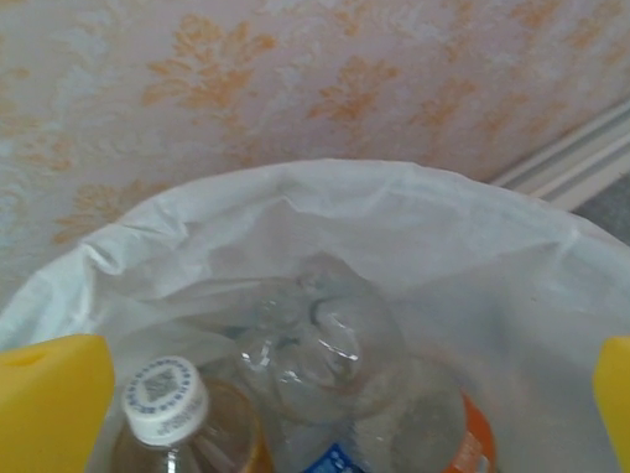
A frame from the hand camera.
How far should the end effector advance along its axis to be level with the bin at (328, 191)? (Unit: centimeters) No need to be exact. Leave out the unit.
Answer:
9
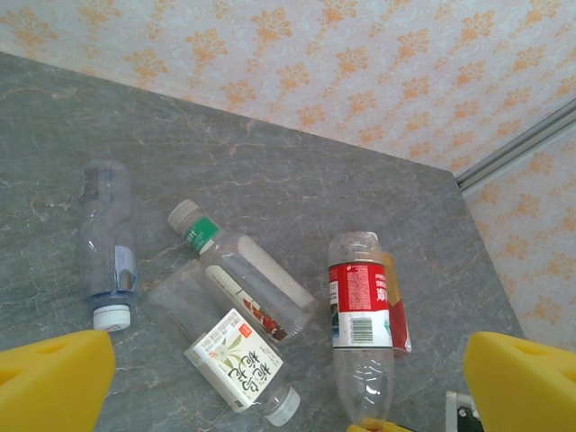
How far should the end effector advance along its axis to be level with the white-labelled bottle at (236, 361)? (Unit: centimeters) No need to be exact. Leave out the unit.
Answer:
19
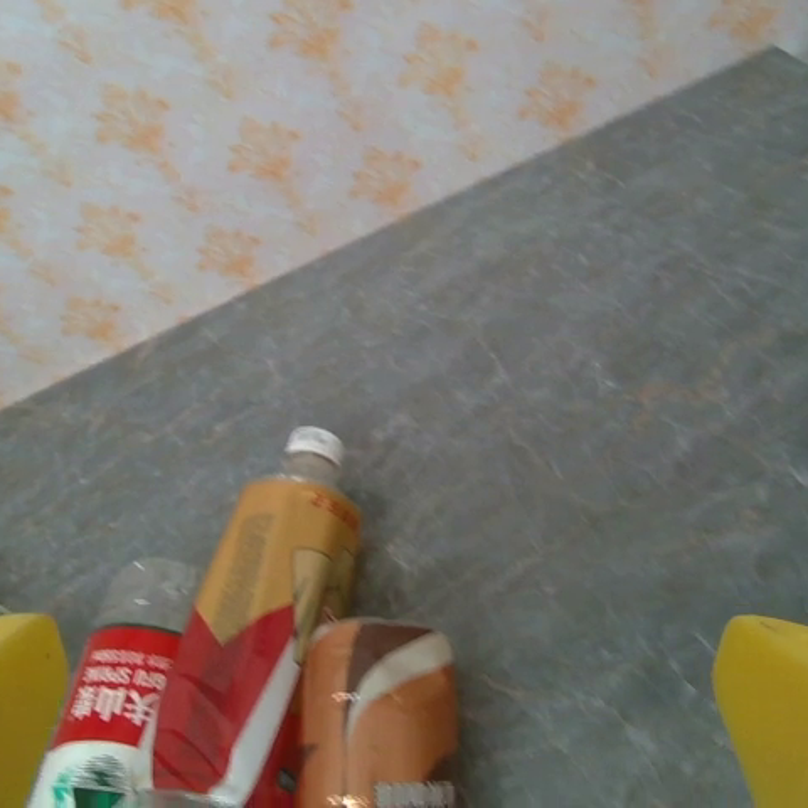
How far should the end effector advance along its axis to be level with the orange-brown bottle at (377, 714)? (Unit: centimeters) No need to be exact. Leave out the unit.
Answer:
9
